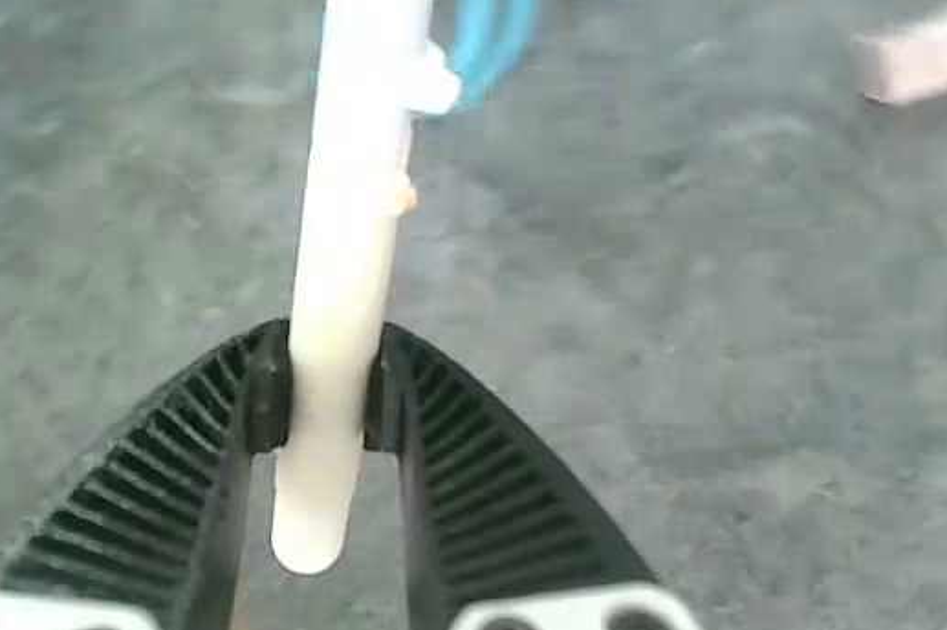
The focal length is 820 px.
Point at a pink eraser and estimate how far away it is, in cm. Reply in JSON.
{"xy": [907, 61], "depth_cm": 20.8}
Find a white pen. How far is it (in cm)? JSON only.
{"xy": [367, 108], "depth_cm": 11.4}
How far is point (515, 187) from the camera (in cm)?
22.5
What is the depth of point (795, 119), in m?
0.221
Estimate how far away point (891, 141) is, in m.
0.224
